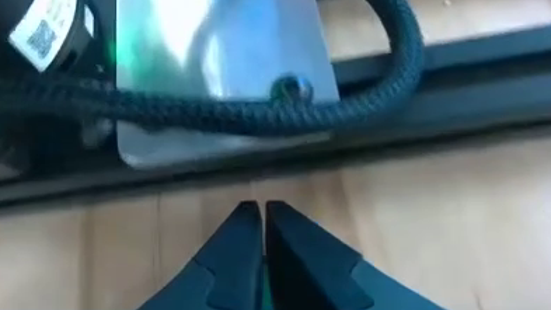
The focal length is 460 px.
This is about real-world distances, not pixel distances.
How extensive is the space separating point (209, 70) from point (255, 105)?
0.87 inches

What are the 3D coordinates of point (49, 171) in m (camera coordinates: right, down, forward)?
(-0.055, 0.004, 0.104)

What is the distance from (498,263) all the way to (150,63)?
0.314ft

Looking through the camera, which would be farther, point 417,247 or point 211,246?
point 417,247

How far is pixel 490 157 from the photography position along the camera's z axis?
0.406ft

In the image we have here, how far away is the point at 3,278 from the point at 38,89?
6.3 centimetres

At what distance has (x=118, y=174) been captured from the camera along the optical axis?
0.11 m

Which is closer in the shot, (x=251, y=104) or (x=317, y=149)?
(x=251, y=104)

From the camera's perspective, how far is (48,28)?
93mm

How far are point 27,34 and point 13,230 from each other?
0.06 metres

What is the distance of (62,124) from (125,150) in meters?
0.02

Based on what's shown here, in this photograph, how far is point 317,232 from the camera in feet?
0.29

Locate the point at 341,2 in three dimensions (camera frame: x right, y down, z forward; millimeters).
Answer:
(20, -47, 141)

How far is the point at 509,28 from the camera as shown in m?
0.14

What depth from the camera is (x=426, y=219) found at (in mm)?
119

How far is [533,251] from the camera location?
0.12 m

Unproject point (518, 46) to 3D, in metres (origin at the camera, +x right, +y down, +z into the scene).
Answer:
(0.057, -0.026, 0.114)

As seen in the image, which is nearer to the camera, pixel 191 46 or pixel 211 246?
pixel 211 246

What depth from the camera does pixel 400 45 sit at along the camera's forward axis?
10.7 centimetres

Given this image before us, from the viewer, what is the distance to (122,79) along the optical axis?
0.11 m
